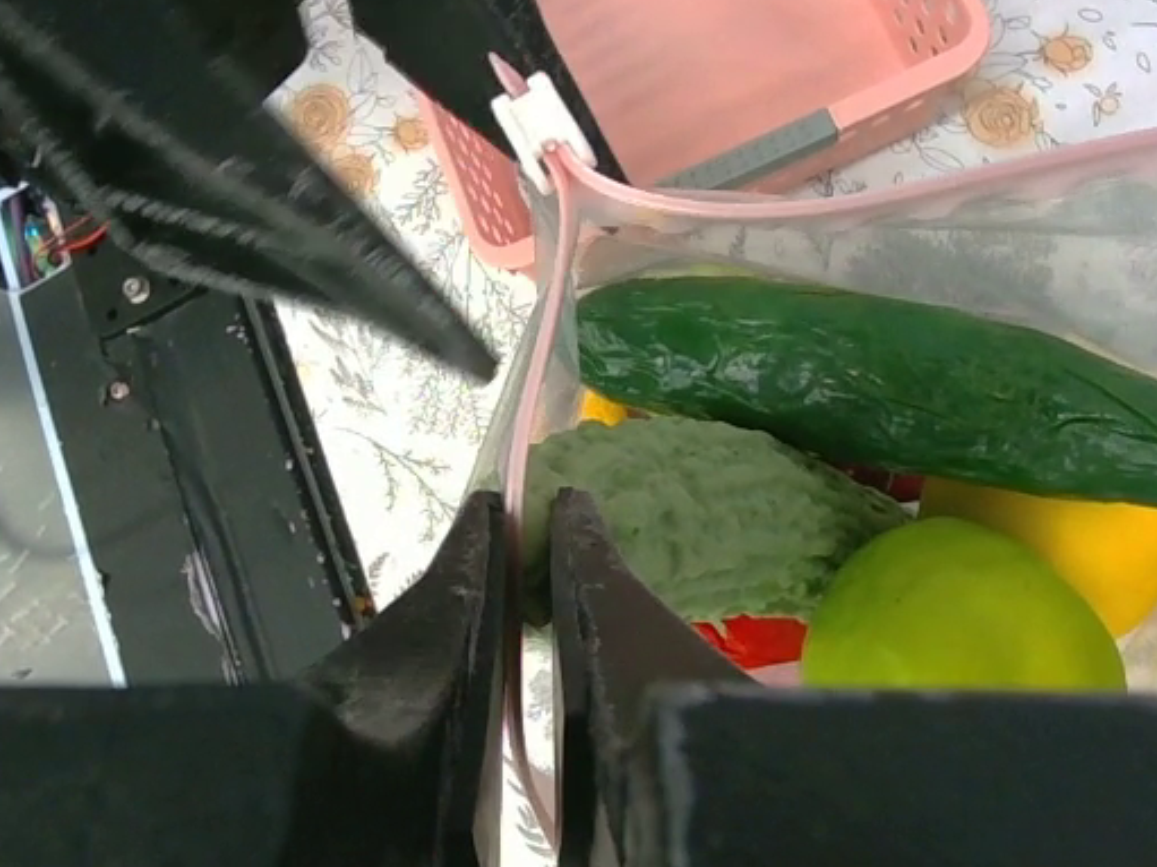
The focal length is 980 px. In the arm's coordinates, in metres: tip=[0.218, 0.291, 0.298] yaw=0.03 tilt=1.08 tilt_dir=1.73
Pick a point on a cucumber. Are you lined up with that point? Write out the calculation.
Cucumber: pixel (904, 385)
Where the gripper would land if it went straight down: (709, 556)
Offset right in the picture ≈ 0.062 m
Offset up in the picture ≈ 0.028 m
Picture right, in the arm's axes = (cos(yaw), sin(yaw)) = (cos(0.03), sin(0.03)) = (1.000, 0.030)
Picture up, in the arm's axes = (-sin(yaw), cos(yaw)) = (-0.030, 1.000)
Move = offset right · picture right + offset up · picture up = 0.062 · (1.000, 0.030) + 0.028 · (-0.030, 1.000) = (0.061, 0.030) m
Target = tip + move = (0.218, 0.291) + (0.061, 0.030) = (0.279, 0.321) m
Distance to move = √(0.061² + 0.030²) = 0.068 m
Lined up (within 0.02 m)? 0.068 ≥ 0.02, so no
